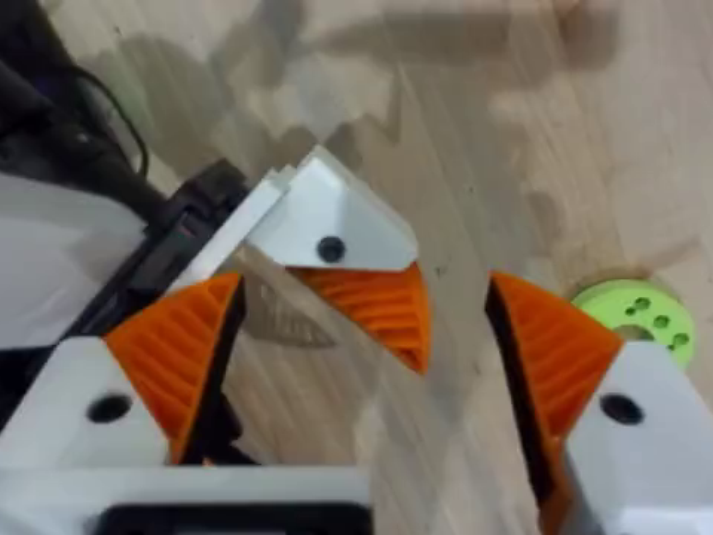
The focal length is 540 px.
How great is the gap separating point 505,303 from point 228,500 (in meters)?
0.096

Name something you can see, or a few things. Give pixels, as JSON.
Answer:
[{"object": "lime-green ring disc", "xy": [635, 312]}]

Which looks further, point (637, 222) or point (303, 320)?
point (303, 320)

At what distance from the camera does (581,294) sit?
37.0 centimetres

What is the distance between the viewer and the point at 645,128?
0.331 metres

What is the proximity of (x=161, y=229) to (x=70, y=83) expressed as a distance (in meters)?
0.221

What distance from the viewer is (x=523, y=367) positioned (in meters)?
0.134

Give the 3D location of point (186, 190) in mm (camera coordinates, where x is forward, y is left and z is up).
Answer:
(182, 57, 26)

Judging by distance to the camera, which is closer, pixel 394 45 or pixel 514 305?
pixel 514 305

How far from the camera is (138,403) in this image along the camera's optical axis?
0.116m

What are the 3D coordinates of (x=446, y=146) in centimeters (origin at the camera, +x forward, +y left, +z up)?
(34.7, -5.7, 7.8)

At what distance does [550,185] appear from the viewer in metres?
0.350

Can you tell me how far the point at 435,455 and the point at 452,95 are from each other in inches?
10.99

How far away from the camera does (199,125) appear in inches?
14.03

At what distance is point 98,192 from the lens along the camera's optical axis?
0.628 ft

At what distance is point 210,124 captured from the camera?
0.356m

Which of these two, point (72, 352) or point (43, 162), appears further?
point (43, 162)

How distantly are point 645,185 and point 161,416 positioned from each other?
1.081 feet
